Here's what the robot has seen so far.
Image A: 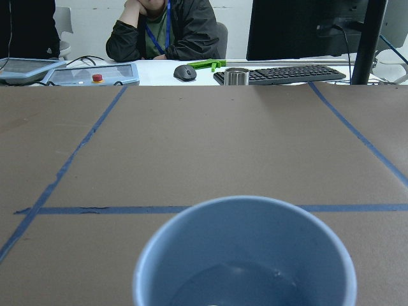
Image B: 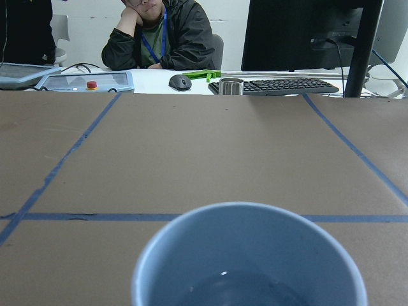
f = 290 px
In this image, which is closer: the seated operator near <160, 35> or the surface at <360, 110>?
The surface at <360, 110>, it seems.
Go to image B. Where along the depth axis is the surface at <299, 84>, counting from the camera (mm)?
Looks like 1066 millimetres.
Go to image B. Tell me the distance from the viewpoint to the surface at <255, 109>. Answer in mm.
Estimated at 578 millimetres.
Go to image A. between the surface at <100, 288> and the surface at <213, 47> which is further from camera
Looks like the surface at <213, 47>.
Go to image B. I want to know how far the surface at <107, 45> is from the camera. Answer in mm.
It's roughly 1229 millimetres from the lens.
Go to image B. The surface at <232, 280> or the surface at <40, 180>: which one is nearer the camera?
The nearer one is the surface at <232, 280>.
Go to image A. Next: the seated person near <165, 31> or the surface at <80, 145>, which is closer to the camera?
The surface at <80, 145>.
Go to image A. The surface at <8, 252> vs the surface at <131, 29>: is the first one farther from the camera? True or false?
false
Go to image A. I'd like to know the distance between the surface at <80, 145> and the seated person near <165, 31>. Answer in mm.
Just about 1069 millimetres.
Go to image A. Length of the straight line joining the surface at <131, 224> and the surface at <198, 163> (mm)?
I'd say 125 millimetres.
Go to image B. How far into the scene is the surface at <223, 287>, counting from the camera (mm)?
It's 217 millimetres away.
